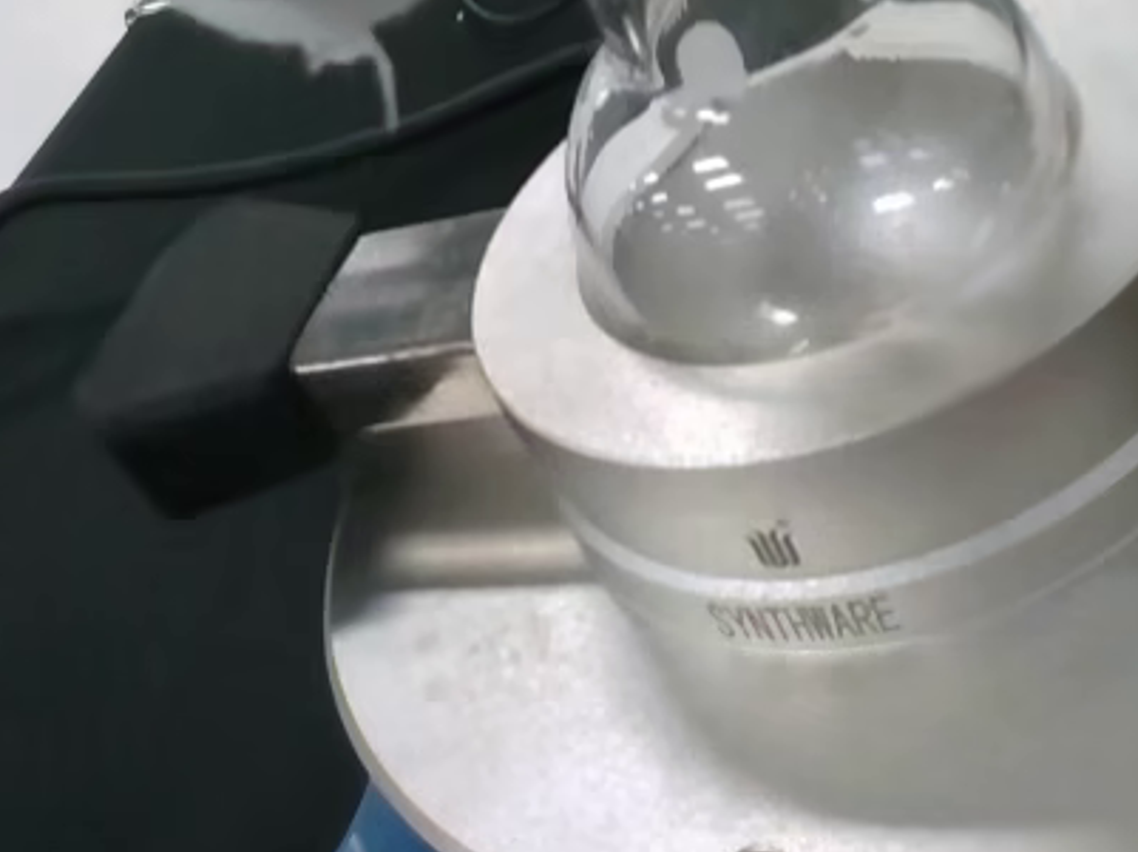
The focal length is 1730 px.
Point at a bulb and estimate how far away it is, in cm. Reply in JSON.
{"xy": [821, 123], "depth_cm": 15.8}
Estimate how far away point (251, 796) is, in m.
0.333
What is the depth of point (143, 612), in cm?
38.6
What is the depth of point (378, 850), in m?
0.226
